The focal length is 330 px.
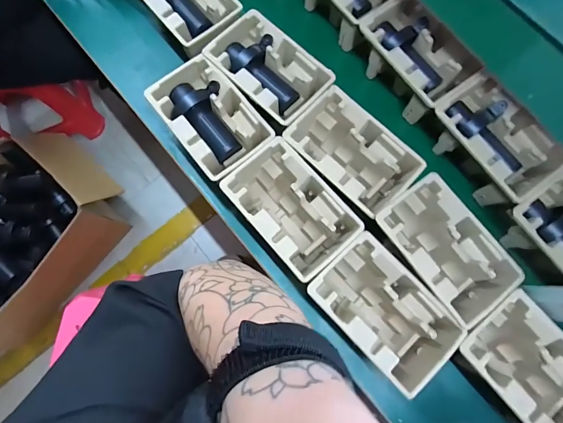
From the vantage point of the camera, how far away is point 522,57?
107.2 centimetres

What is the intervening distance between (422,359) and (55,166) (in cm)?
116.1

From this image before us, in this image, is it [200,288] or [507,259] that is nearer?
[200,288]

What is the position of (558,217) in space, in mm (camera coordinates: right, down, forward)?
(488, 9, 595)

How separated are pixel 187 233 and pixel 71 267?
453 millimetres

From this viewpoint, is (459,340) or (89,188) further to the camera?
(89,188)

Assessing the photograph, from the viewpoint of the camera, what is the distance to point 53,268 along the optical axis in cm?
100.5

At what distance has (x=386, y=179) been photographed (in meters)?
0.613

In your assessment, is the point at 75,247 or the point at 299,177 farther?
the point at 75,247

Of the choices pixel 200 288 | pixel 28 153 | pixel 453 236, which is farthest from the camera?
pixel 28 153

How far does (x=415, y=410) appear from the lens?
0.603 metres

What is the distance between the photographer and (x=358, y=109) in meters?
0.590

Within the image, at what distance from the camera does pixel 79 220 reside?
1016mm

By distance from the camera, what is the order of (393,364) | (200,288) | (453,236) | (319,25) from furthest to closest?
(319,25)
(453,236)
(393,364)
(200,288)

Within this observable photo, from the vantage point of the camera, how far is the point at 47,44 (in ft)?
3.114

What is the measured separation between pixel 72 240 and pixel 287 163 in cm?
82.9

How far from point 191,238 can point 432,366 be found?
3.499 feet

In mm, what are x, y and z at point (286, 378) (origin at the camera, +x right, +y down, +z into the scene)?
(2, 65, 130)

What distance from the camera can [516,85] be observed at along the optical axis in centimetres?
111.7

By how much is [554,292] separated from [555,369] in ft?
0.464

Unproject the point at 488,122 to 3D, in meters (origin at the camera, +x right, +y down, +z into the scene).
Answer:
(0.400, -0.173, 0.641)

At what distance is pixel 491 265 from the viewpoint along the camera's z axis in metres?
0.565

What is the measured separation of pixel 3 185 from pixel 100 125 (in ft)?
1.899
